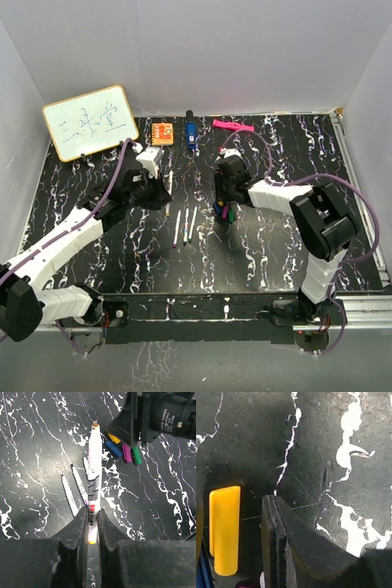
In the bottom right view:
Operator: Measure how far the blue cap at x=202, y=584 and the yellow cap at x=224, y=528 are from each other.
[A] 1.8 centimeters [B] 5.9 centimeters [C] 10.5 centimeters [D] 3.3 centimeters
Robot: D
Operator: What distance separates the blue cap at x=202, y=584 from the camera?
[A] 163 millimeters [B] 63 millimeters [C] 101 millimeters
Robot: A
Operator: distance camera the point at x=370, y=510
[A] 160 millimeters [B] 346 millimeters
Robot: A
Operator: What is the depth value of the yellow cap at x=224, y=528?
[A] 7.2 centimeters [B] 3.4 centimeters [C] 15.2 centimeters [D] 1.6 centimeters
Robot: C
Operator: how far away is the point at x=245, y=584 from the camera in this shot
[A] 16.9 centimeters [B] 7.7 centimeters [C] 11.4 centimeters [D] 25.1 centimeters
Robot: A
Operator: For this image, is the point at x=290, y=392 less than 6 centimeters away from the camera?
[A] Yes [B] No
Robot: B
